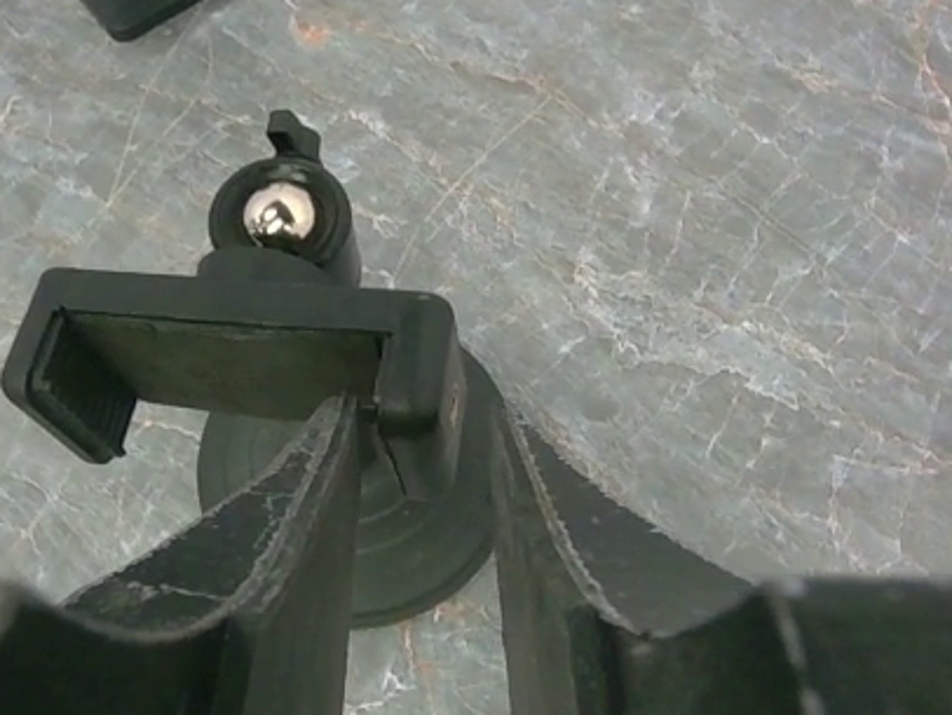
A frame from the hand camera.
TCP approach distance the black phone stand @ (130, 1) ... 0.297 m
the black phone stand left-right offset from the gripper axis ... left by 0.137 m
